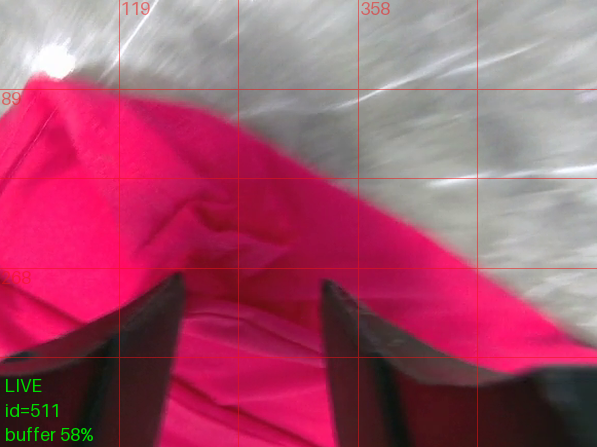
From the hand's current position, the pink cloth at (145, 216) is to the left.
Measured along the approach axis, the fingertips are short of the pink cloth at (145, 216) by 1 inch.
